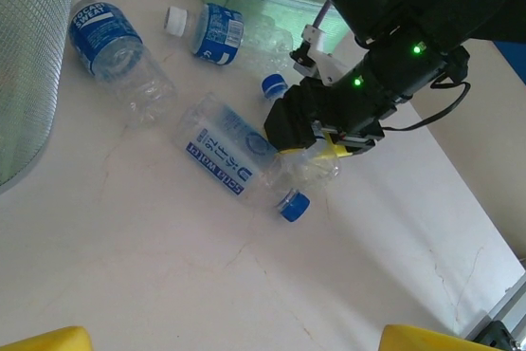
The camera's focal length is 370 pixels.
(1) Copying the photo's arrangement of the Pocari Sweat bottle at (113, 54) and the blue cap at (295, 209) onto a shelf, which side would the Pocari Sweat bottle at (113, 54) occupy, left or right?
Solution: left
(2) If a scanner read this picture from top to bottom, which of the blue cap at (295, 209) or the Pocari Sweat bottle at (113, 54) would get scanned first?
Solution: the Pocari Sweat bottle
(3) Pushed sideways the short way to the frame's border, which border does the Pocari Sweat bottle at (113, 54) hit, left or right?
Solution: left
